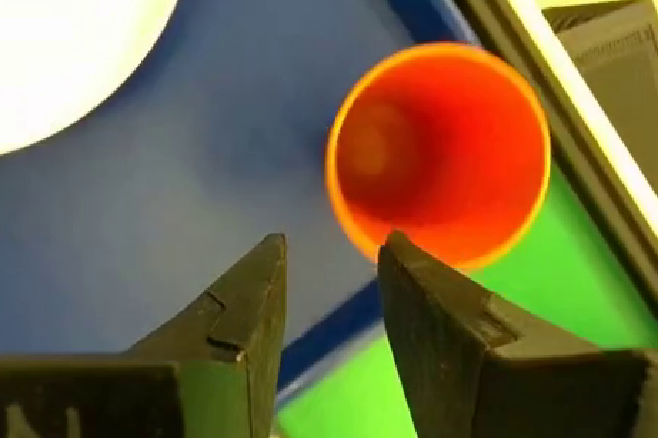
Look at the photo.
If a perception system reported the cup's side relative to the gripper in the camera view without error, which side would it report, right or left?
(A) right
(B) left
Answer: (A)
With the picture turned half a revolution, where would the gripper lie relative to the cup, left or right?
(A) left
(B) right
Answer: (B)
